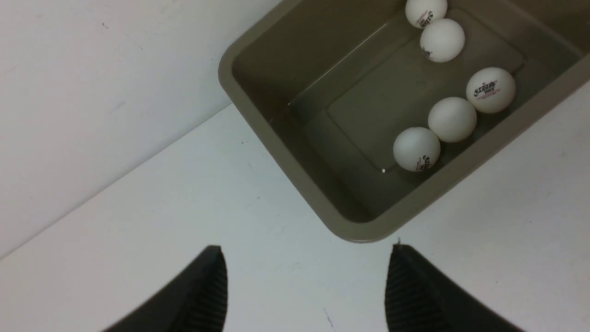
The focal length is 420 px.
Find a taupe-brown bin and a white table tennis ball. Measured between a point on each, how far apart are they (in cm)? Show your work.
Taupe-brown bin: pixel (330, 80), depth ≈ 43.7 cm
White table tennis ball: pixel (416, 145), depth ≈ 35.6 cm
Offset across the image ≈ 10.0 cm
Depth offset = 43.7 - 35.6 = 8.1 cm
Straight-line distance = sqrt(offset across the image^2 + depth offset^2) = sqrt(10.0^2 + 8.1^2) = 12.9 cm
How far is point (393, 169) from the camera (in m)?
0.385
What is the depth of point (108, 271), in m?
0.441
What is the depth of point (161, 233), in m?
0.439
